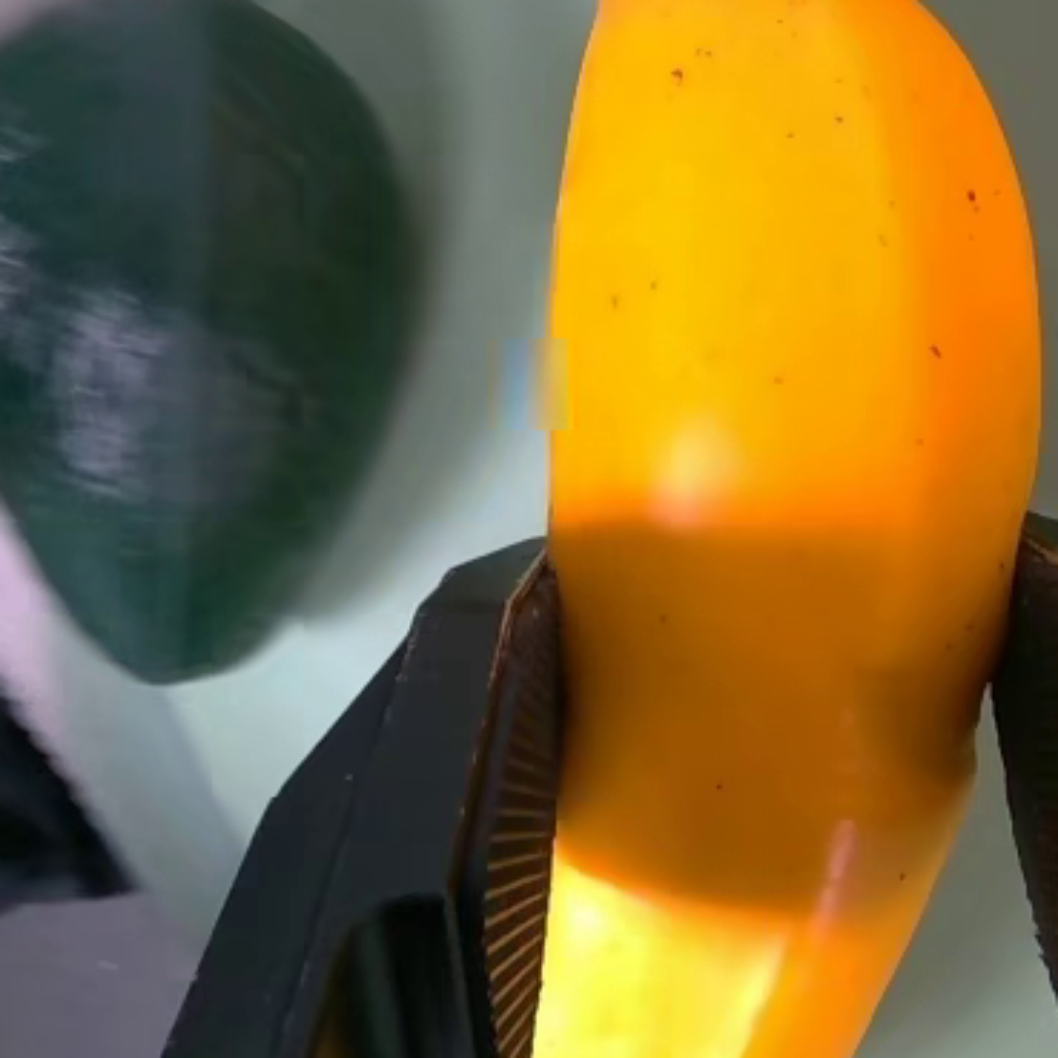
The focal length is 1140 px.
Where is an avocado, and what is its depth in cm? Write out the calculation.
Location: (164, 253)
Edge pixels: (39, 18), (313, 564)
Size in pixels = √((313 − 39)² + (564 − 18)²) = 611 px
True size ≈ 7.0 cm
Distance from the camera = focal length × true size / size in pixels = 1140 × 7.0 / 611 = 13.1 cm
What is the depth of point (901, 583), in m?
0.08
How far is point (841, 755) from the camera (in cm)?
8.1
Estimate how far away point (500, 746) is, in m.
0.07
